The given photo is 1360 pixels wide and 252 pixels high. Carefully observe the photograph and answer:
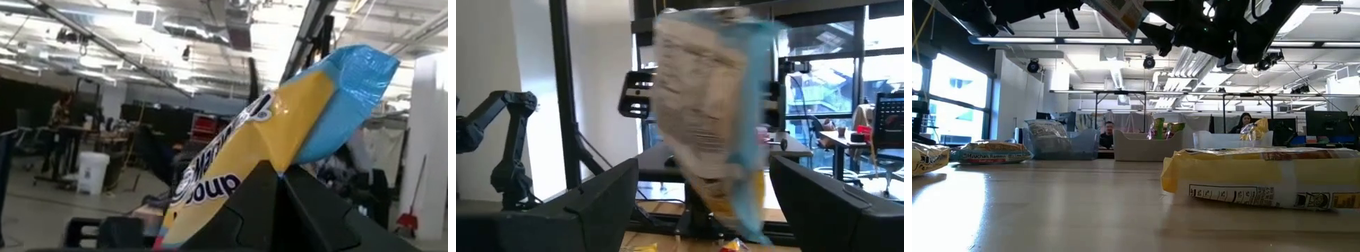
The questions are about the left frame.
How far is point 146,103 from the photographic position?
595.0cm

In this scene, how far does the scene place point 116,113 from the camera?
596.8 centimetres

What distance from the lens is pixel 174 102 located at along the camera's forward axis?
596.5 cm

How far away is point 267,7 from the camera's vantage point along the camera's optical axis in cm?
443.2

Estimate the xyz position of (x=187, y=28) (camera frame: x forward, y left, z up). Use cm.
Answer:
(537.1, 53.1, 144.3)

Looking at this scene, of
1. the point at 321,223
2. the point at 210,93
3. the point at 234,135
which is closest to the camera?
the point at 321,223

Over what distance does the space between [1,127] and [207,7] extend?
3449 mm

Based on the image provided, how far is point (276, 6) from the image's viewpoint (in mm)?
4357

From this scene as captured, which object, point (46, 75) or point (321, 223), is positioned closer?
point (321, 223)

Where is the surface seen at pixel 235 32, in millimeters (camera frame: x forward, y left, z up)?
(5066, -171, 1307)

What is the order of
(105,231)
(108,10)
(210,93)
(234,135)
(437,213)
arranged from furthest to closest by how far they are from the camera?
(210,93)
(108,10)
(437,213)
(105,231)
(234,135)

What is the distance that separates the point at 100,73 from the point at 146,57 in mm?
766

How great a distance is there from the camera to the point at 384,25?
181.69 inches

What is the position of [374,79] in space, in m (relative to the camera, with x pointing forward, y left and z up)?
(0.099, -0.042, 0.013)

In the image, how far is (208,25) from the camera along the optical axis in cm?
539.8

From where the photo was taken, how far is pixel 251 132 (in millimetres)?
111

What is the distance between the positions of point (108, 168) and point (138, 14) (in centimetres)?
236.1

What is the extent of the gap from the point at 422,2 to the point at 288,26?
1613 millimetres

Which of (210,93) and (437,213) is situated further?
(210,93)

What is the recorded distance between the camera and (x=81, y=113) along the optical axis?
19.213 feet

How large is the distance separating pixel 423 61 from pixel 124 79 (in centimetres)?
453.1
